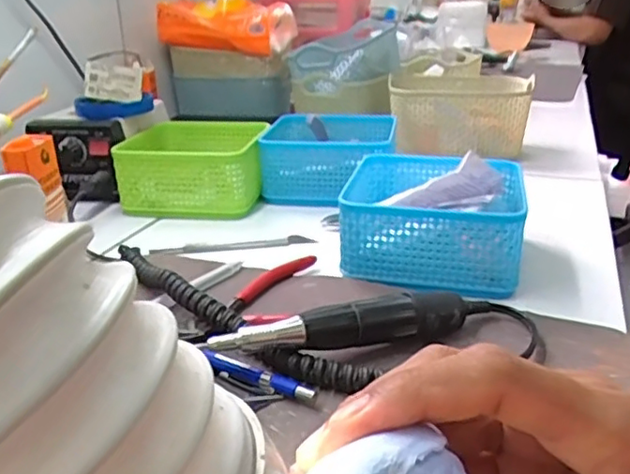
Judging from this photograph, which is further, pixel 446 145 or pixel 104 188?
pixel 446 145

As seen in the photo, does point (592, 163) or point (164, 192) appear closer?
point (164, 192)

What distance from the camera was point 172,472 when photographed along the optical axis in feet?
0.320

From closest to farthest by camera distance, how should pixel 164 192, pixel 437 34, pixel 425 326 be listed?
1. pixel 425 326
2. pixel 164 192
3. pixel 437 34

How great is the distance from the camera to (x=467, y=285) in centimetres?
43.2

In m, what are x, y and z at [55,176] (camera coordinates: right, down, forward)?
(-0.205, -0.048, 0.496)

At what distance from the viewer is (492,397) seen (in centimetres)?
16.0

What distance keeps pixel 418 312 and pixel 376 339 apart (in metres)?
0.030

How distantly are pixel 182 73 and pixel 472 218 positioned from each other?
1.897ft

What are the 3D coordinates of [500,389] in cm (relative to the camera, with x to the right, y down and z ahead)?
(4.8, 3.9, 16.0)

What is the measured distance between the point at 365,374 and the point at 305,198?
0.966 feet

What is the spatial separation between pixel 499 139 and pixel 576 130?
26.1 centimetres

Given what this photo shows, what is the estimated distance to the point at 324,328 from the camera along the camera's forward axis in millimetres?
348

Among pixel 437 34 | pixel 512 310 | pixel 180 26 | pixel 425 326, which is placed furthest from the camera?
pixel 437 34

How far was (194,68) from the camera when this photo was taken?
86.4 cm

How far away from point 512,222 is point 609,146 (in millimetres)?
1678

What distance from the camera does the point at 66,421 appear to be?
0.289ft

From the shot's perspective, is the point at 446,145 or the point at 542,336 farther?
the point at 446,145

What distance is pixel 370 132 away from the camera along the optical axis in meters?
0.676

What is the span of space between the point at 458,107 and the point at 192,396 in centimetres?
65.7

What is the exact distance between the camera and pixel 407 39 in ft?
4.757

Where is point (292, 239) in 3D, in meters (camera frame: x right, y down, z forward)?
(-0.019, 0.002, 0.527)

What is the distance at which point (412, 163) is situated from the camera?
1.760 feet
